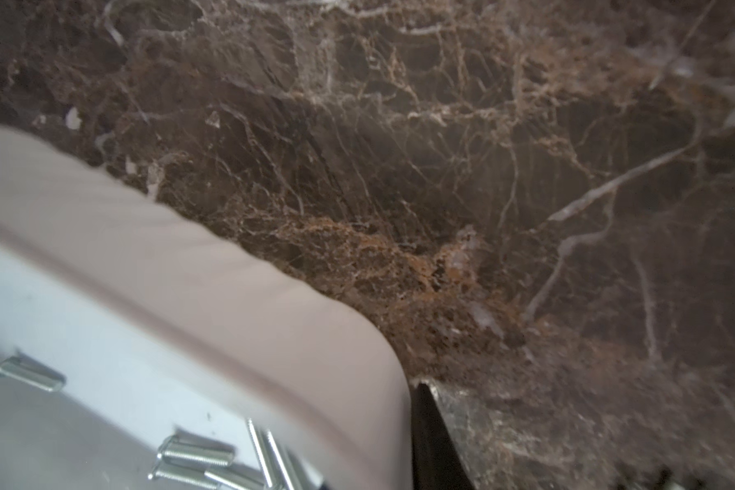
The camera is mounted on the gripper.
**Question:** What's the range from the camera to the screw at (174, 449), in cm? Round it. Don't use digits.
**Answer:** thirteen centimetres

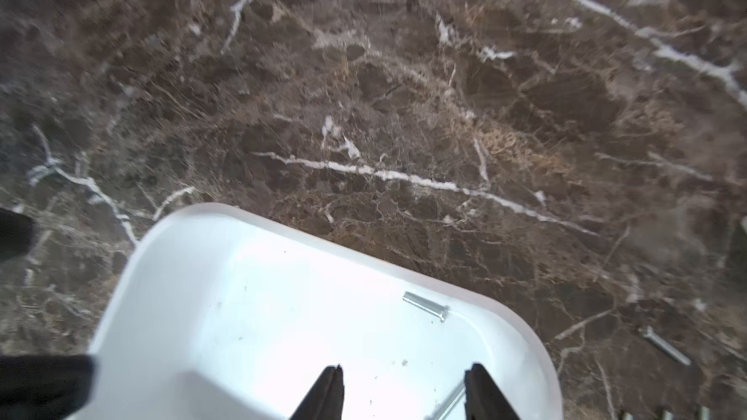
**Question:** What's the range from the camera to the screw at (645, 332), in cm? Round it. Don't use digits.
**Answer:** twenty centimetres

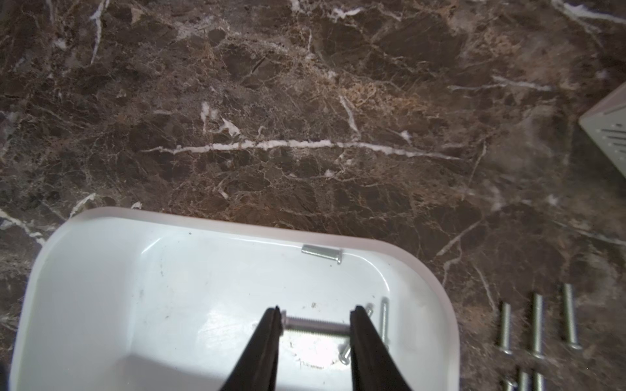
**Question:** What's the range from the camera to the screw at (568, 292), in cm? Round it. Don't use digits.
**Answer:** seventeen centimetres

